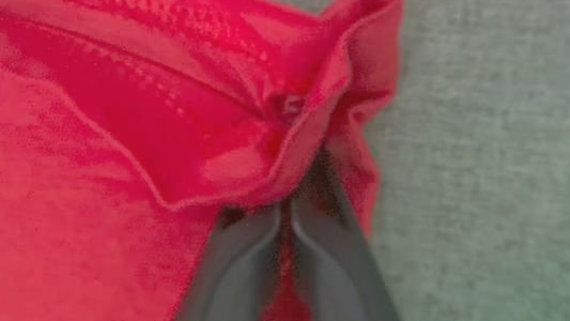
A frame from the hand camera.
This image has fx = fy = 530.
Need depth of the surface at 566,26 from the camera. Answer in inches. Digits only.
3.4
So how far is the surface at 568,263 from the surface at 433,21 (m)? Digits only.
0.046
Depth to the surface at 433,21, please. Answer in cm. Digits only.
9.0
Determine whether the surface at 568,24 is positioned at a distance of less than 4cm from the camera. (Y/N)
N
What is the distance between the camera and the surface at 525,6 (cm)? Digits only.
8.7
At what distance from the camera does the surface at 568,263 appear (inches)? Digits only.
3.4
